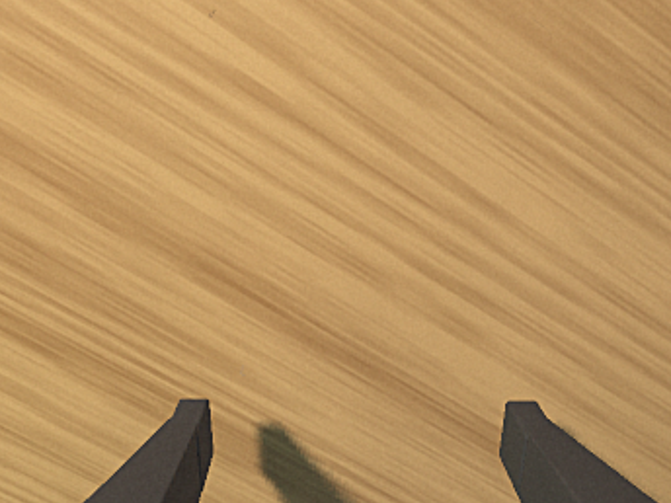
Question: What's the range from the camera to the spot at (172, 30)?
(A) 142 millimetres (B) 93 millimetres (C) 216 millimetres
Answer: (A)

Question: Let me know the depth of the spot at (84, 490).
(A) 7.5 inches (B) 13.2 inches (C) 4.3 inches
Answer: (A)

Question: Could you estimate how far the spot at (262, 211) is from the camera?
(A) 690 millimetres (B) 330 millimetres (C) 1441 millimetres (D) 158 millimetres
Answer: (D)

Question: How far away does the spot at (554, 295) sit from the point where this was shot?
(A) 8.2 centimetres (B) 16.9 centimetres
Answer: (B)

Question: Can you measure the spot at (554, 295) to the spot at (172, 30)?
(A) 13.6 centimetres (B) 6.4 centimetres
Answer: (A)

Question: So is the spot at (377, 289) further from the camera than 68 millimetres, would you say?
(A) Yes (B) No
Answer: (A)

